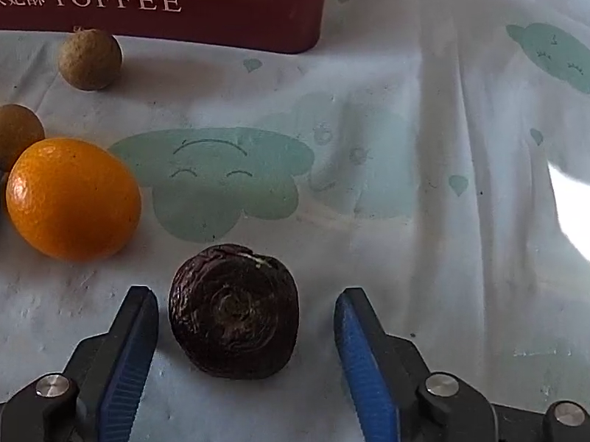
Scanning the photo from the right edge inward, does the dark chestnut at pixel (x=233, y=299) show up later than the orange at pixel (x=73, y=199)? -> No.
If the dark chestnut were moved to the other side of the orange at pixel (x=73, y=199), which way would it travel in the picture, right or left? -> Left.
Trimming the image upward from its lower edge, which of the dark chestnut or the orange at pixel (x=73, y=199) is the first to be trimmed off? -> The dark chestnut.
